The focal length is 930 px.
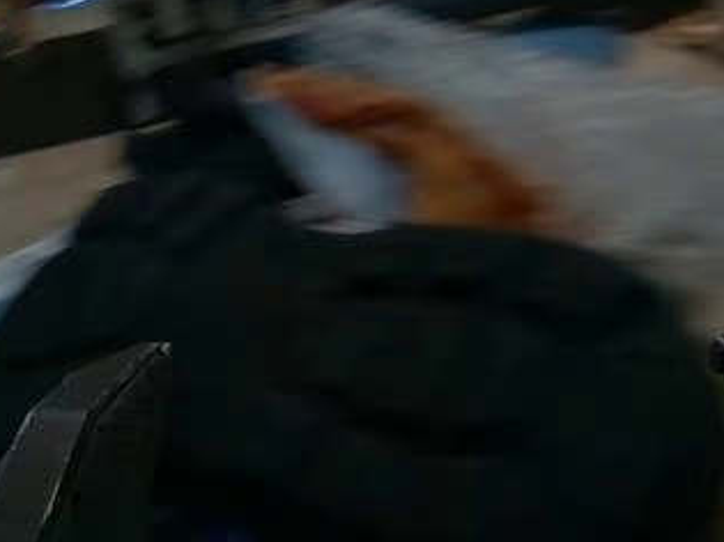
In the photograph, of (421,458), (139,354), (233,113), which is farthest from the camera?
(233,113)

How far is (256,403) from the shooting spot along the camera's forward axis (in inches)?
7.33

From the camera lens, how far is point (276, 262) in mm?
219

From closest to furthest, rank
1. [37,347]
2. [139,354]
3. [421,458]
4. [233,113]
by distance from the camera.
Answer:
[139,354], [421,458], [37,347], [233,113]

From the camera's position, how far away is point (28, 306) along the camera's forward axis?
25.4cm

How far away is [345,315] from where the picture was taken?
7.82 inches

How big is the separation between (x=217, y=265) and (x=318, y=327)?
0.141 ft

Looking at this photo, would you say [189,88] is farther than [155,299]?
Yes

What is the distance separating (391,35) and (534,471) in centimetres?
29.2

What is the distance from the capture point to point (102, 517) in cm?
8.5

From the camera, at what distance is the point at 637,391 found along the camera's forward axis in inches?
7.05

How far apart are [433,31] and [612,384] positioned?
10.50 inches

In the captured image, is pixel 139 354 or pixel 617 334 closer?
pixel 139 354

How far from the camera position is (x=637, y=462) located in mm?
166

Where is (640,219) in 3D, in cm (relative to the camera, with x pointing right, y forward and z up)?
(7.4, 24.9, 1.4)

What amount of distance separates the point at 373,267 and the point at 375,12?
0.883 feet

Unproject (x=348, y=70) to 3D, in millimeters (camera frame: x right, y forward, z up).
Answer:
(-6, 413, 89)

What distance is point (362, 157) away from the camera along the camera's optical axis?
11.25 inches

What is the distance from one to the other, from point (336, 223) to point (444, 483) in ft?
0.303

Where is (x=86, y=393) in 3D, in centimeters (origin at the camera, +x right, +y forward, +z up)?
(-2.6, 9.1, -1.2)

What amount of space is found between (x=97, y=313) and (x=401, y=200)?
8.9cm

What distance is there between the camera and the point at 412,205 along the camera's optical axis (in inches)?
10.48

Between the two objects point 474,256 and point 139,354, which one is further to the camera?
point 474,256
